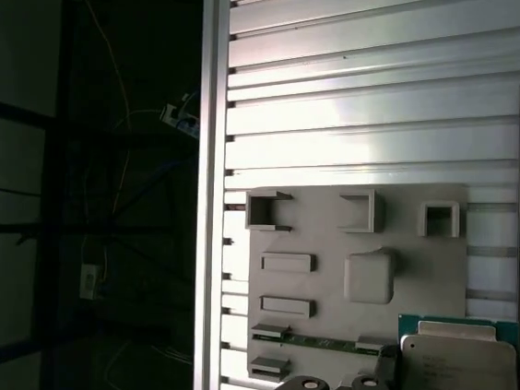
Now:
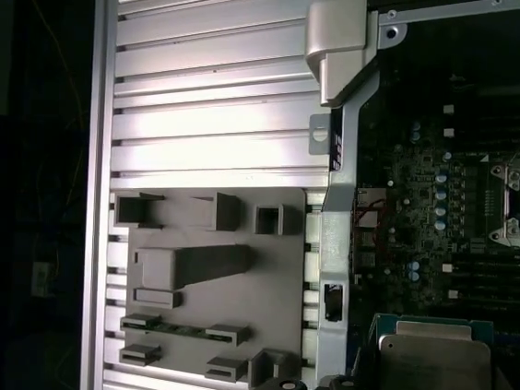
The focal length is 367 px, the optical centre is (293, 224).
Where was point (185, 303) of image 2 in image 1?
[321, 313]
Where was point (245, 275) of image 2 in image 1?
[394, 282]
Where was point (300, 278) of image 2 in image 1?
[462, 285]
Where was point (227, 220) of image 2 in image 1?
[376, 221]
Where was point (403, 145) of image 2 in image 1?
out of view
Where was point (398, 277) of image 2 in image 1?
out of view
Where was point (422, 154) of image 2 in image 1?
out of view
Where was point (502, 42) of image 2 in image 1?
out of view
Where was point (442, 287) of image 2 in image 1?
out of view
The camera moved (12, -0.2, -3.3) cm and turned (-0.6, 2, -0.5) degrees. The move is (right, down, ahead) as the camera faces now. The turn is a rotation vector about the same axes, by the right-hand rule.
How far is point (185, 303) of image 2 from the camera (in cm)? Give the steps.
Match in image 1: (321, 313)
Lens distortion: small
Corrected for the turn = (321, 313) rotated by (0.6, -2, 0.5) degrees = (307, 309)
Disparity in x = 307 − 185 = 122 px
Pixels from centre = 307 − 293 = 14 px
Depth = (focal length × move right − pixels from centre × move ahead) ÷ disparity = (367 × 12 − 14 × (-3.3)) ÷ 122 = (4404 − (-46.2)) ÷ 122 = 4450.2 ÷ 122 = 36.5 cm
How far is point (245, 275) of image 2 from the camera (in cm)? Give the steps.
Match in image 1: (394, 282)
Lens distortion: small
Corrected for the turn = (394, 282) rotated by (0.6, -2, 0.5) degrees = (380, 278)
Disparity in x = 380 − 245 = 135 px
Pixels from centre = 380 − 293 = 87 px
Depth = (focal length × move right − pixels from centre × move ahead) ÷ disparity = (367 × 12 − 87 × (-3.3)) ÷ 135 = (4404 − (-287.1)) ÷ 135 = 4691.1 ÷ 135 = 34.7 cm
